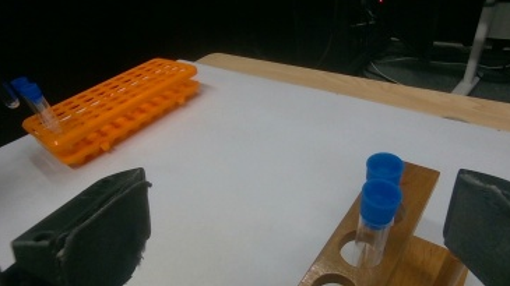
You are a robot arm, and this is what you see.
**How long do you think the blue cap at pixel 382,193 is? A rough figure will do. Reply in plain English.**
close to 21 millimetres

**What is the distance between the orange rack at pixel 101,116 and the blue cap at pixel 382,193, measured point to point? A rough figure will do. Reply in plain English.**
I get 395 millimetres.

